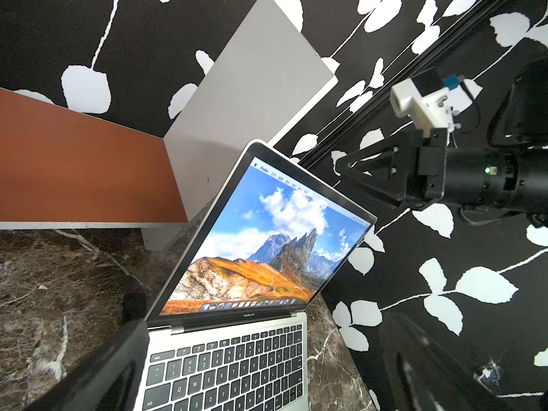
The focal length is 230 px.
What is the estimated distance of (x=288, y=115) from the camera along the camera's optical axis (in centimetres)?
23.0

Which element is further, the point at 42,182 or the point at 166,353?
the point at 166,353

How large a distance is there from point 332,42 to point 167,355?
0.61 metres

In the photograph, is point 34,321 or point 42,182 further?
point 34,321

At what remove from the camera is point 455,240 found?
62.6 centimetres

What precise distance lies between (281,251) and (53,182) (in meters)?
0.24

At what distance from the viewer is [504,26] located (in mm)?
608

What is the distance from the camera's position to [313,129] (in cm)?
75.5

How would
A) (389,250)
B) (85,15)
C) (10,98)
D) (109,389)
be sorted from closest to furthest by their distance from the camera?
(109,389), (10,98), (85,15), (389,250)

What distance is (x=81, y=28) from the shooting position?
0.31 meters

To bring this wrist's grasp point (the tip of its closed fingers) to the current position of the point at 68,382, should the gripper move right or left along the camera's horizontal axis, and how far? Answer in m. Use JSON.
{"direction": "left", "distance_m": 0.051}

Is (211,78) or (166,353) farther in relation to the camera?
(211,78)

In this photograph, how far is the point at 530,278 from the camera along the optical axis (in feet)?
1.81

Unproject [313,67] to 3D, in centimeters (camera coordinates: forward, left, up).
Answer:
(21.7, -3.6, 12.2)

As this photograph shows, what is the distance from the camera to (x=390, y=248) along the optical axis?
0.71 metres

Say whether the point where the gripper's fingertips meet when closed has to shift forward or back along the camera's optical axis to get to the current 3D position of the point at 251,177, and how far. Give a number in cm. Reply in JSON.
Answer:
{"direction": "forward", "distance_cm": 9.7}

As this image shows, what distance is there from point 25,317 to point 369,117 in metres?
0.88

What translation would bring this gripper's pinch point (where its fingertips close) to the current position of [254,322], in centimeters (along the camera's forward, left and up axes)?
(23.8, 2.3, -10.9)

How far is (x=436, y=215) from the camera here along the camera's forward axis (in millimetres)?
652

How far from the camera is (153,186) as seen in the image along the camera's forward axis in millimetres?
296

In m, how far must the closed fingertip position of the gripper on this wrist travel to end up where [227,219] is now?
0.12

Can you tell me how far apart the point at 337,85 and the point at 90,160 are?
60.5 centimetres

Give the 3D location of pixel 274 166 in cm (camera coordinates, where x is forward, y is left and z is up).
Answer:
(20.0, 0.0, 3.2)

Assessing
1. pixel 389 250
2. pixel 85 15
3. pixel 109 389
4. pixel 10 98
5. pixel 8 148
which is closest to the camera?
pixel 109 389

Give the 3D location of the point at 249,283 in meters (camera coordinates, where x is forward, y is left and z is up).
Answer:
(0.282, 0.031, -0.088)

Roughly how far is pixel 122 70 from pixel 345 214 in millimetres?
430

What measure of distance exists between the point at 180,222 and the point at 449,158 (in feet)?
1.01
